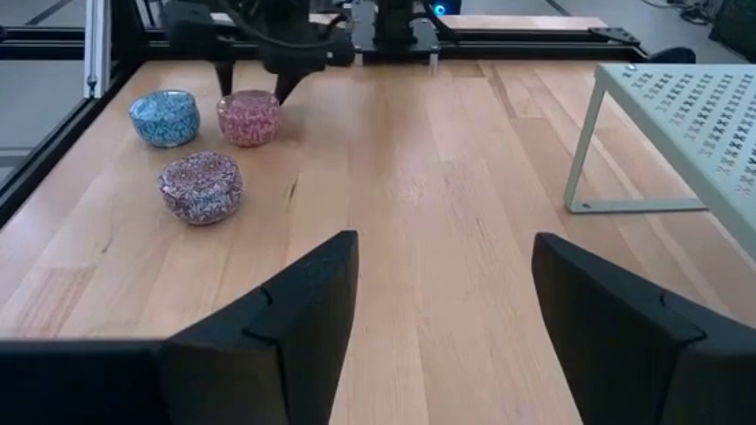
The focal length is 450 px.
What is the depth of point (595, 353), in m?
0.078
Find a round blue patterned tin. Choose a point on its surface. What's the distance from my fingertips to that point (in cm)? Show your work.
Where the fingertips would meet: pixel (452, 250), depth ≈ 10.9 cm
Round blue patterned tin: pixel (166, 117), depth ≈ 43.5 cm
Forward = object depth − fingertip depth = 43.5 − 10.9 = 32.6 cm
Right of the fingertips ≈ -24.9 cm
Down from the fingertips ≈ -7.5 cm
Distance = √(forward² + right² + down²) = √(32.6² + (-24.9)² + (-7.5)²) = 41.7 cm
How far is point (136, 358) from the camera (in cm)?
3.4
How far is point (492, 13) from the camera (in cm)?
311.9
